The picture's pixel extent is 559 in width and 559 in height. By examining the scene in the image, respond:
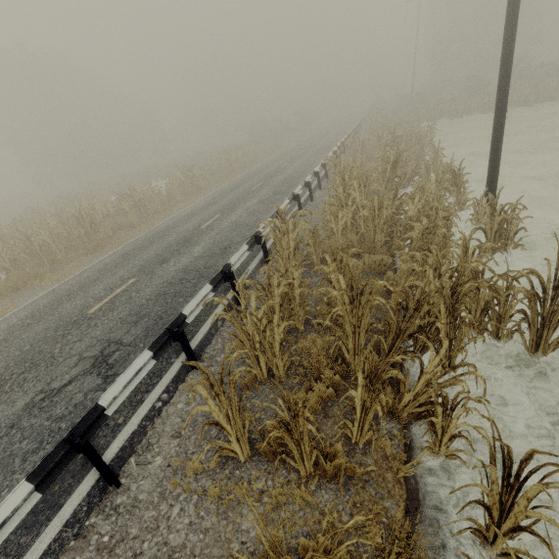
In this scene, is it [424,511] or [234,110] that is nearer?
[424,511]

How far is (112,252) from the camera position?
513 inches

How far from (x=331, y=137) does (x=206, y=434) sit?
114ft

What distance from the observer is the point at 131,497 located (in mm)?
3819

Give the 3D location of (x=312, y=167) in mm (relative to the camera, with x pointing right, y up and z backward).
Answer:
(2127, 7156, -19966)

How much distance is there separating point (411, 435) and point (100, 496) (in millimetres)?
3958

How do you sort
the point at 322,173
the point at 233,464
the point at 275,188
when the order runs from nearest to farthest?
the point at 233,464 → the point at 275,188 → the point at 322,173

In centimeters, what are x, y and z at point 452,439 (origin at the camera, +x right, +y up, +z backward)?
(191, -175, -346)

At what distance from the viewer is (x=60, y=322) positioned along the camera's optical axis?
7901 millimetres

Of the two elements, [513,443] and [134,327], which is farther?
[134,327]

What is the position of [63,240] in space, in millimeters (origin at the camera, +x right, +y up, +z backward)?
(-10296, 1878, -14906)

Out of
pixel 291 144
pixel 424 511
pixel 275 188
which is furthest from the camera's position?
pixel 291 144

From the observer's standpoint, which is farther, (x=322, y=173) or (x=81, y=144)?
(x=81, y=144)

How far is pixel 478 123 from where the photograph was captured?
2652cm

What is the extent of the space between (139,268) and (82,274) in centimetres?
267

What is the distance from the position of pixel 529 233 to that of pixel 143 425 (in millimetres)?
10290

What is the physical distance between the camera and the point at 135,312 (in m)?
7.51

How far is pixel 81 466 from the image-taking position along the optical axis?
4.17m

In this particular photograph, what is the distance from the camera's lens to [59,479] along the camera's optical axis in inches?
160

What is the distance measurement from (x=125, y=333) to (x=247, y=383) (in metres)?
3.44
